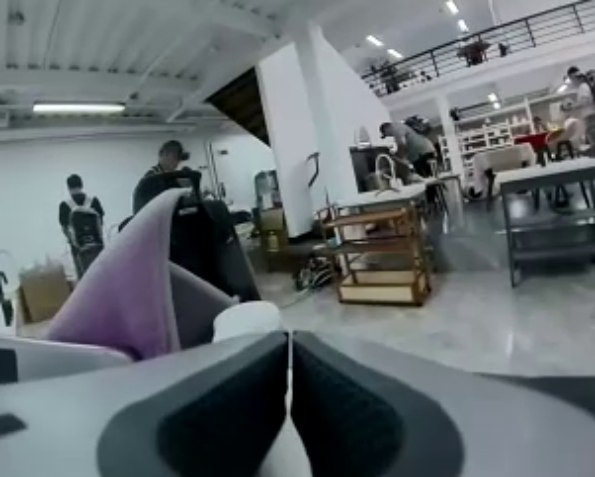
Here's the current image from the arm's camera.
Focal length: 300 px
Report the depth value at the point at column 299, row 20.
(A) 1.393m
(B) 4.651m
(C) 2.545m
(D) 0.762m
(C)
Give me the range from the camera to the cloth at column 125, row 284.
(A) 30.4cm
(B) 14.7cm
(B)
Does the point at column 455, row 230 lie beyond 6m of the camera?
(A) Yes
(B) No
(B)
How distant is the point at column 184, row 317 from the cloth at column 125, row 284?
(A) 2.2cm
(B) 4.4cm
(B)
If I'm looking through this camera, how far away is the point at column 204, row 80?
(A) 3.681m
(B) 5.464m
(A)
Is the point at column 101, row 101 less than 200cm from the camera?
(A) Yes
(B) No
(B)
